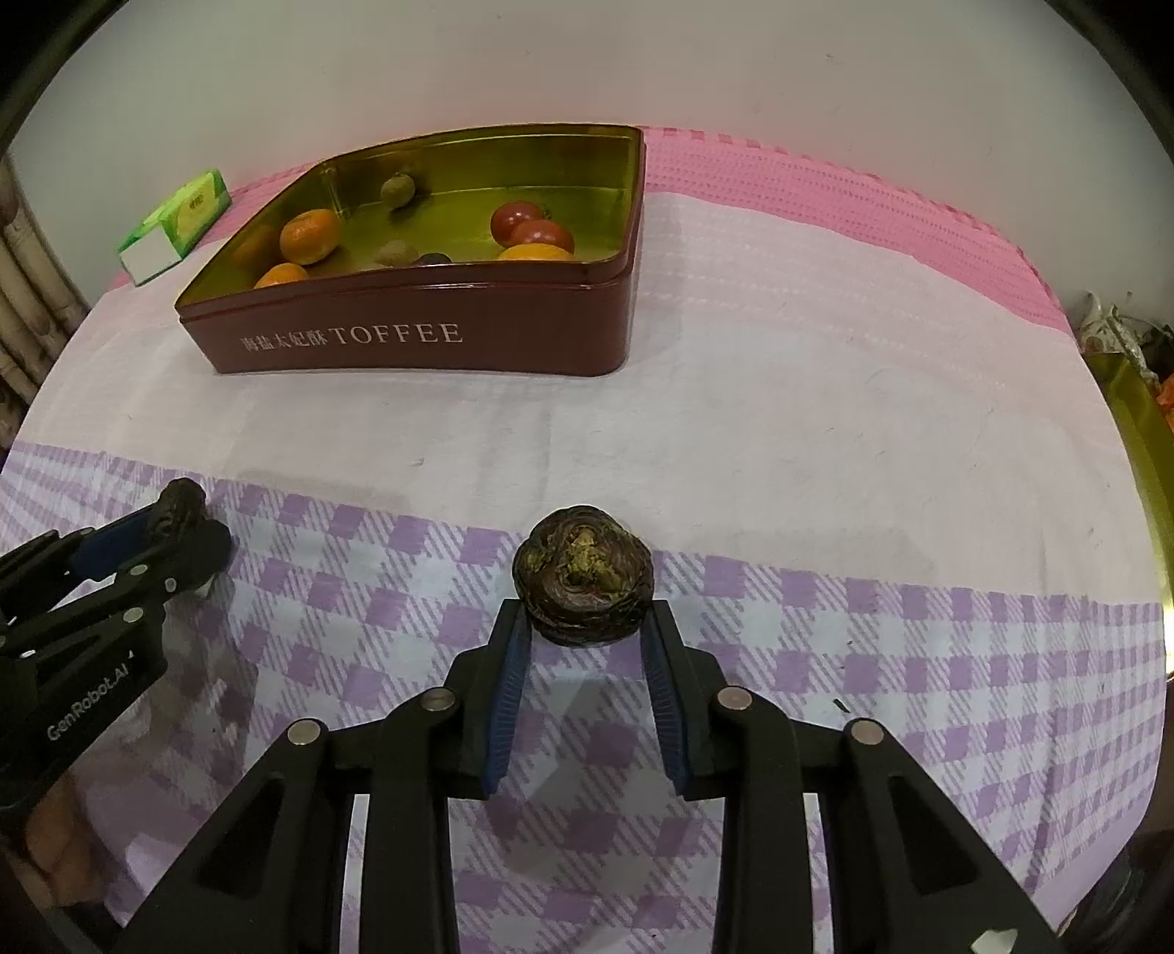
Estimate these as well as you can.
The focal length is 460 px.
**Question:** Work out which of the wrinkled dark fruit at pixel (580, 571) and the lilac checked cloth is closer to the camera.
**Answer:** The wrinkled dark fruit

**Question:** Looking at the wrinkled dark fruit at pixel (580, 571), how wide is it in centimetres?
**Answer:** 3.6 cm

